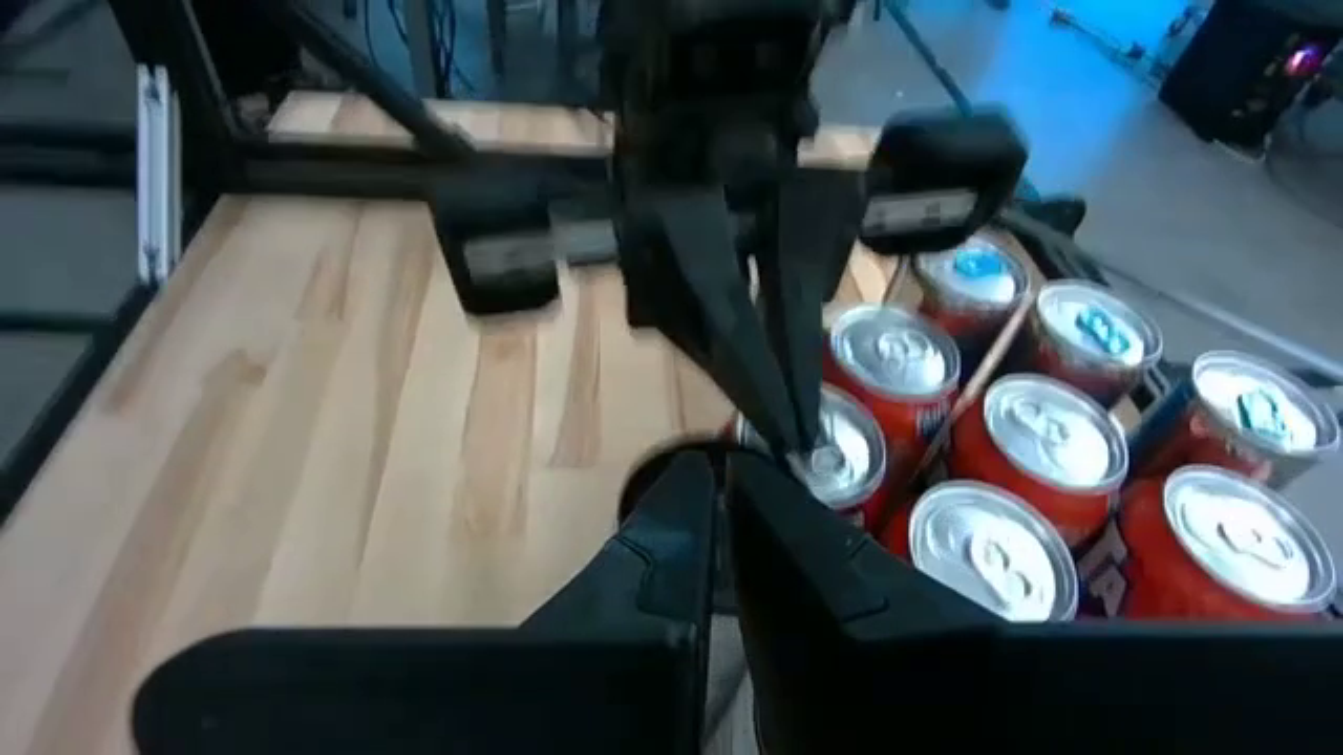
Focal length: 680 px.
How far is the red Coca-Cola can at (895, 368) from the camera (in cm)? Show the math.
Actual span ≈ 6.1 cm
Edge pixels: (852, 308), (938, 428)
Span in the image = √((938 - 852)² + (428 - 308)²) = 148 px
Depth = focal length · actual span / span in the image = 680 · 6.1 / 148 = 28.0 cm
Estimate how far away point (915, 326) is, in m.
0.292
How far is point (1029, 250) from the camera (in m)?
0.648
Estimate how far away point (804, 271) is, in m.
0.197
